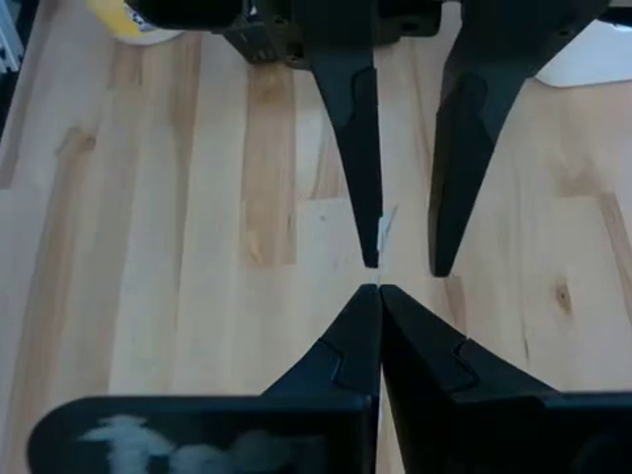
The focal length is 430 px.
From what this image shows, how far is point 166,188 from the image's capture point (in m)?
0.348

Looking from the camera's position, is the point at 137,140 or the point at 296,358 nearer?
the point at 296,358

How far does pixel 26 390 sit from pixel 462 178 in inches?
13.37

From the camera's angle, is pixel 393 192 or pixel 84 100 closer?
pixel 393 192

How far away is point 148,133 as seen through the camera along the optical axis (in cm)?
37.2

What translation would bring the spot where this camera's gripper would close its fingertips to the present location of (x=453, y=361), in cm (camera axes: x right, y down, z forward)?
(0.3, 0.1, -4.3)

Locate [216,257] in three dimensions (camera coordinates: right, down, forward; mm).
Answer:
(-72, 15, 319)

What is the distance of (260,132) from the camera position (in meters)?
0.348

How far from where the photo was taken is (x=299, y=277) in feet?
0.983

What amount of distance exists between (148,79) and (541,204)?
0.344 meters

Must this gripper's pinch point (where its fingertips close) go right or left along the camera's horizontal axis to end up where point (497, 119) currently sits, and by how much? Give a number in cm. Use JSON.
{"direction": "right", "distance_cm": 2.7}

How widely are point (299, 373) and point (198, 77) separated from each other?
1.214ft

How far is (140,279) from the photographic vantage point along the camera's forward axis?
12.82 inches

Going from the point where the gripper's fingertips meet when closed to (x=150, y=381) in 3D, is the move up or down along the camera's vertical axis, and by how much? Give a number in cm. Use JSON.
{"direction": "down", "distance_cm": 7.9}

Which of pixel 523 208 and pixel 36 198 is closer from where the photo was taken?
pixel 523 208

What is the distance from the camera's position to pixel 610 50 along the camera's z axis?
293 millimetres

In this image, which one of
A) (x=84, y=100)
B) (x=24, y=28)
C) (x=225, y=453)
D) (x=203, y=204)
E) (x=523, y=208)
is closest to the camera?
(x=225, y=453)

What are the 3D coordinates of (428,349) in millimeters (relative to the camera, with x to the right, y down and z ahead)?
(19, 19, 70)

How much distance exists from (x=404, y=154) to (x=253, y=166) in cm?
11.7

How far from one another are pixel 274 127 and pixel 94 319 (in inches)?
7.75

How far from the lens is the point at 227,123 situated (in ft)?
1.177

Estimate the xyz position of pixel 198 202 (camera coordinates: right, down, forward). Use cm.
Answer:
(-9.0, -2.7, 33.8)

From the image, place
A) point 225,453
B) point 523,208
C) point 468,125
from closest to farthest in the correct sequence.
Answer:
point 225,453 → point 468,125 → point 523,208

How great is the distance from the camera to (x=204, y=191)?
340mm

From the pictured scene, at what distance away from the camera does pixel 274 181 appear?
330 millimetres

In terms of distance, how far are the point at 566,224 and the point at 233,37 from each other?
279 mm

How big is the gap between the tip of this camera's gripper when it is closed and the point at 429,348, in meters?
0.038
